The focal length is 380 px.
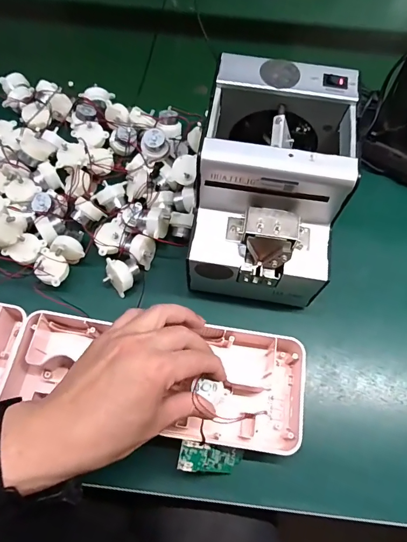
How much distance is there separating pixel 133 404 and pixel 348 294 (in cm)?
25.2

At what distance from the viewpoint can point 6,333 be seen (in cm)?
36.2

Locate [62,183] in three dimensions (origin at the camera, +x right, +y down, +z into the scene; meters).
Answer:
(-0.160, -0.100, 0.433)

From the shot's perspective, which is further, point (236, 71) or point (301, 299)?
point (301, 299)

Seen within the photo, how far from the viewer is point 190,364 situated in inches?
10.93

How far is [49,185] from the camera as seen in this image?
42.8 centimetres

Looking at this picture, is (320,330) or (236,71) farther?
(320,330)

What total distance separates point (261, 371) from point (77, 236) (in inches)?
9.33

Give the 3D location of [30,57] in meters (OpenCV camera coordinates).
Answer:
(-0.427, -0.527, 0.939)

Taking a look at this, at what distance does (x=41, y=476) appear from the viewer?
0.758 feet

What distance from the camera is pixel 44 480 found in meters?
0.23

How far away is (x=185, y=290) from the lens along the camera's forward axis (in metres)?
0.41

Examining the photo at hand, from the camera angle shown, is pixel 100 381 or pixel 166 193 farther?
pixel 166 193

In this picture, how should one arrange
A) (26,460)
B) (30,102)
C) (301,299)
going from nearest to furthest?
(26,460) < (301,299) < (30,102)

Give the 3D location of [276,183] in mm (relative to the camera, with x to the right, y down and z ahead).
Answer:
(58, -70, 304)

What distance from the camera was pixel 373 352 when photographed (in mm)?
378

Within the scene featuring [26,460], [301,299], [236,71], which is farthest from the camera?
[301,299]

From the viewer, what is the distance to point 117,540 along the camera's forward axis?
364 millimetres

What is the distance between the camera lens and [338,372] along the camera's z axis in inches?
14.72

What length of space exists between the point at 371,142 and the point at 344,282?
185 mm

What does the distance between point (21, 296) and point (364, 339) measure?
1.182 ft

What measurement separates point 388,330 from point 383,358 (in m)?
0.03

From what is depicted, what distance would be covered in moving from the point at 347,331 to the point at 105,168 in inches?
12.46
